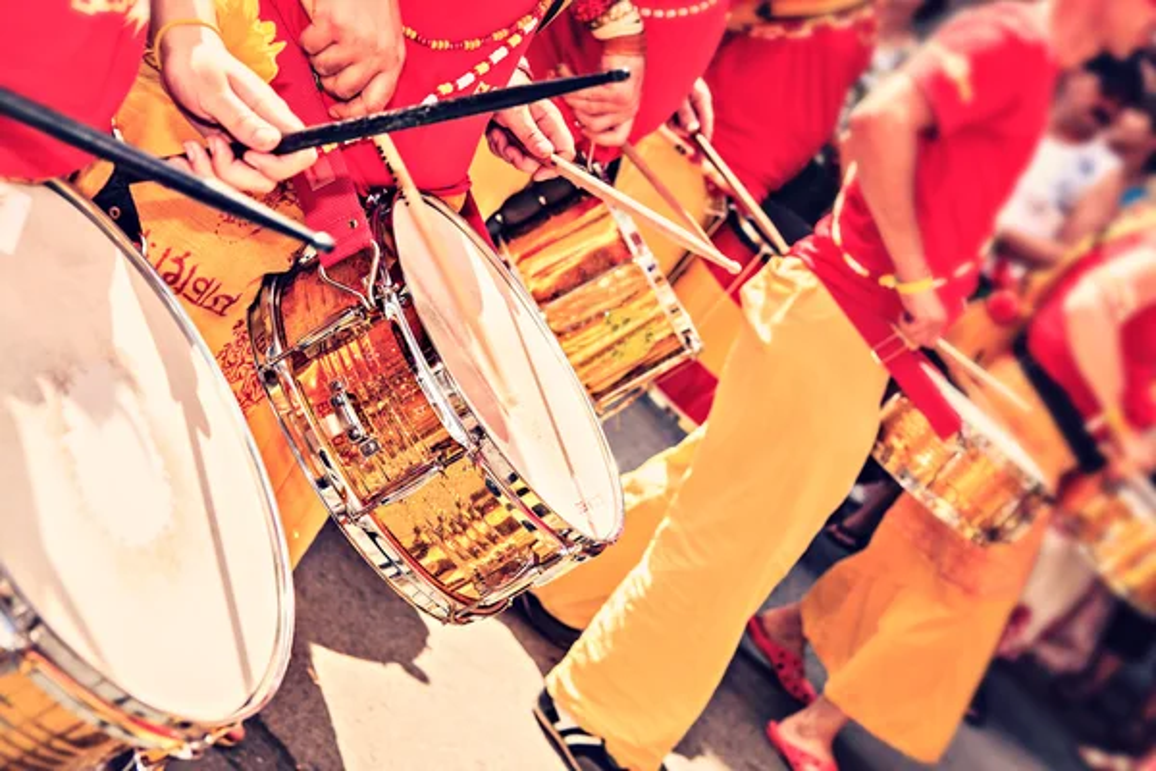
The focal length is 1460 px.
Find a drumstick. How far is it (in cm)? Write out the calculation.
Pixel: (438, 112)
Edges: (234, 151), (627, 74)
Size in pixels = sqrt((627 - 234)^2 + (151 - 74)^2) = 400 px
Real size: about 34.5 cm
Depth = focal length * real size / size in pixels = 1460 * 34.5 / 400 = 125.9 cm
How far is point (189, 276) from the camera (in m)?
1.439
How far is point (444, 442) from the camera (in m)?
1.383
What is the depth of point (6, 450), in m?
1.127
